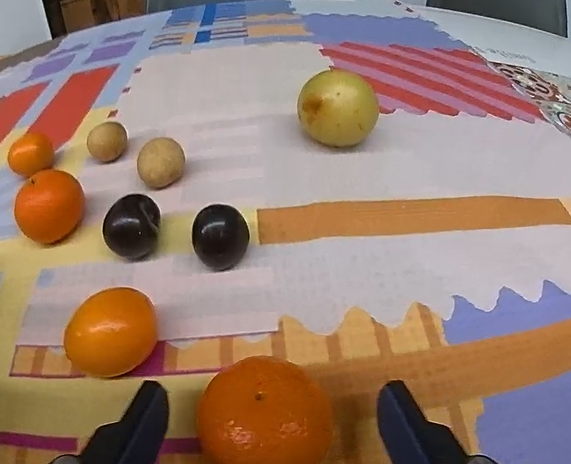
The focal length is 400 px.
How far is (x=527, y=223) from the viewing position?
19.6 cm

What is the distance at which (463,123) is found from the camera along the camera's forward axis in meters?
0.27

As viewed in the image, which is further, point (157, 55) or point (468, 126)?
point (157, 55)

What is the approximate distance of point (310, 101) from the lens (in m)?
0.22

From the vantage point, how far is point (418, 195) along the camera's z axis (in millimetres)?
210

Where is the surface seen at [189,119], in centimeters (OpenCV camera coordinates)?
(-6.8, -8.3, 27.4)

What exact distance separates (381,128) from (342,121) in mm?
58

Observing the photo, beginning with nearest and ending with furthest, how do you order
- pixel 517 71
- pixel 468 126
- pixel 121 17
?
pixel 468 126 < pixel 517 71 < pixel 121 17

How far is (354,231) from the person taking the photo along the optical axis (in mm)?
190

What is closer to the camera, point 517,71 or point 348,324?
point 348,324

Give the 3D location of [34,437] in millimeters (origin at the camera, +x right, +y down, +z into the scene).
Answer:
(-97, 76, 114)

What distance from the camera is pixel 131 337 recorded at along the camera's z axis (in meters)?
0.12

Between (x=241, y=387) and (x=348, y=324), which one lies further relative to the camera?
(x=348, y=324)

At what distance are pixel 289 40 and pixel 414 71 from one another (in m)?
0.15

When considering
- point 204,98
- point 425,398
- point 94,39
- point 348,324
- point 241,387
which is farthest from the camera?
point 94,39

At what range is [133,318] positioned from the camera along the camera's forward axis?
4.97 inches

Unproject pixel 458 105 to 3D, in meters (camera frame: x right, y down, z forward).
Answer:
(0.142, -0.108, 0.295)

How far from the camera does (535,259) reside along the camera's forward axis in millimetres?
177

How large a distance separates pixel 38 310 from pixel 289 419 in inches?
5.18

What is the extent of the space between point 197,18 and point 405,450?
58.4cm

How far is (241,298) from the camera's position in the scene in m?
0.16

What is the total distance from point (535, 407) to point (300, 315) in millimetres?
105

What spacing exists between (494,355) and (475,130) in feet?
0.61
